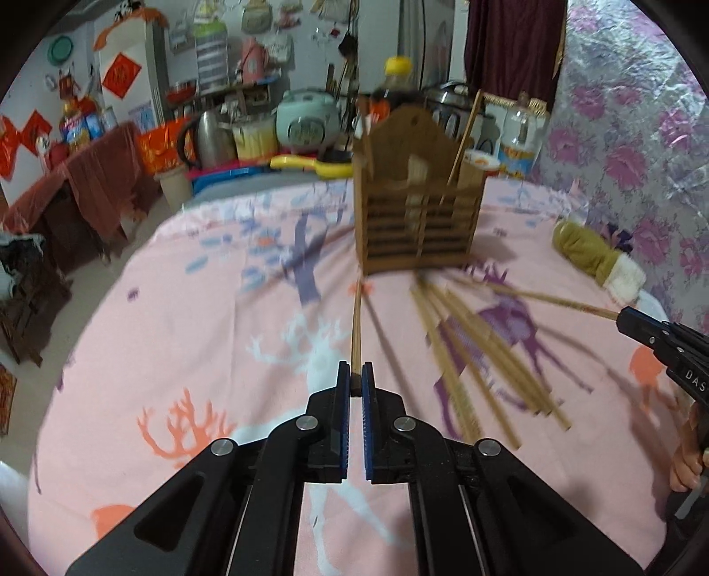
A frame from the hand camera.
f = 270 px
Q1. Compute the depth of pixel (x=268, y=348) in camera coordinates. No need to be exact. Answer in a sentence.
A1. The scene depth at pixel (x=268, y=348) is 25 cm.

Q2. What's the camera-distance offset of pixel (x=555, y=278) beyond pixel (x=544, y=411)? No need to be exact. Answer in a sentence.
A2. The extra depth of pixel (x=555, y=278) over pixel (x=544, y=411) is 14 cm.

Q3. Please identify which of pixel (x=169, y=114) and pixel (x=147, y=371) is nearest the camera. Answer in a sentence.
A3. Looking at pixel (x=169, y=114) and pixel (x=147, y=371), what sits nearer the lens is pixel (x=147, y=371).

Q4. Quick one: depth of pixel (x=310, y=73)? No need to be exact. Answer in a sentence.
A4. From where the picture was taken, pixel (x=310, y=73) is about 164 cm away.

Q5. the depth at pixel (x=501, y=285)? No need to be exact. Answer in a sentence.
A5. In camera coordinates, pixel (x=501, y=285) has a depth of 31 cm.

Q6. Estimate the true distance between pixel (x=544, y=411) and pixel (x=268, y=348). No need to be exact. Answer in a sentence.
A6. The segment joining pixel (x=544, y=411) and pixel (x=268, y=348) has a length of 27 cm.

